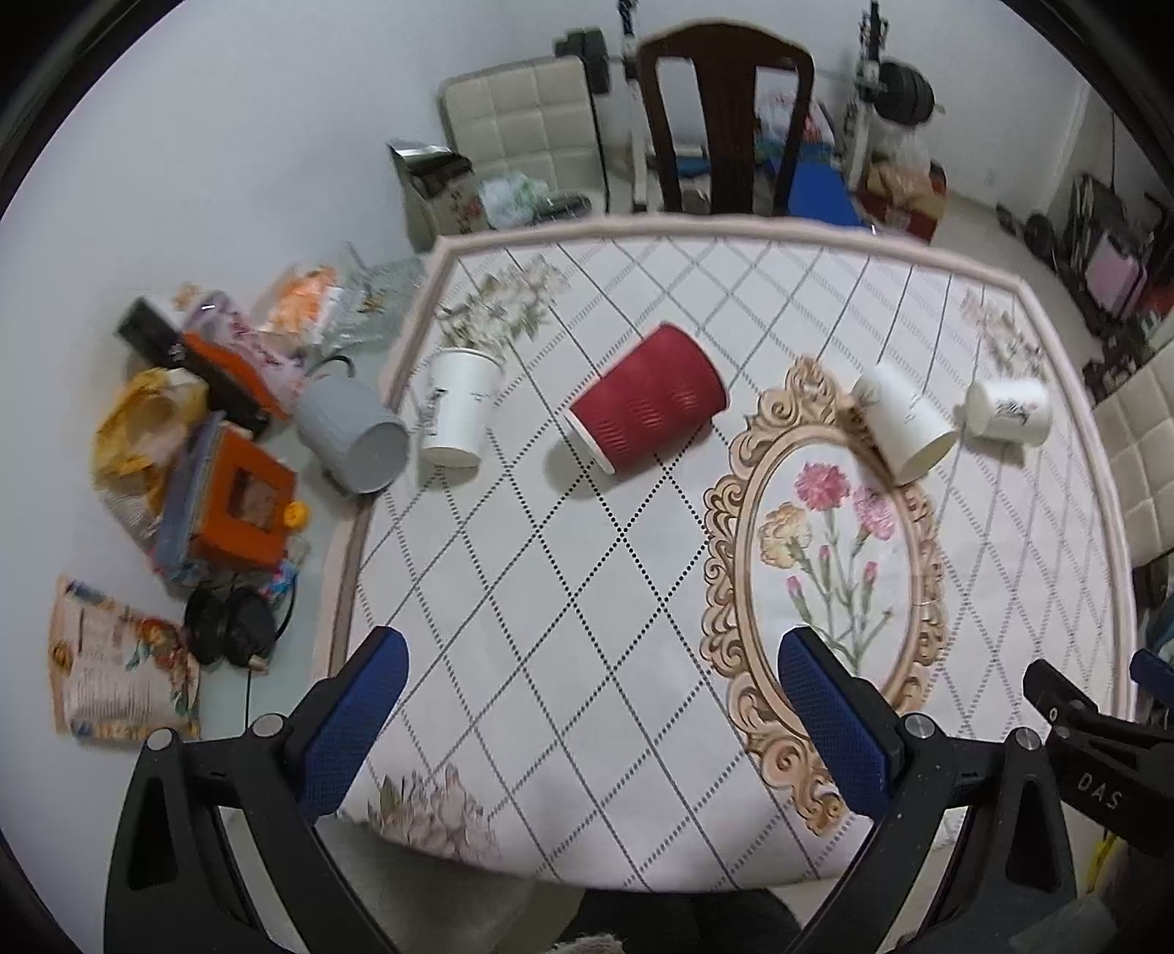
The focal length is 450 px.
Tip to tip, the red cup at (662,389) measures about 0.110 metres.
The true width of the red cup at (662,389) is 0.070 metres.
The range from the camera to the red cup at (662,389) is 0.317 metres.
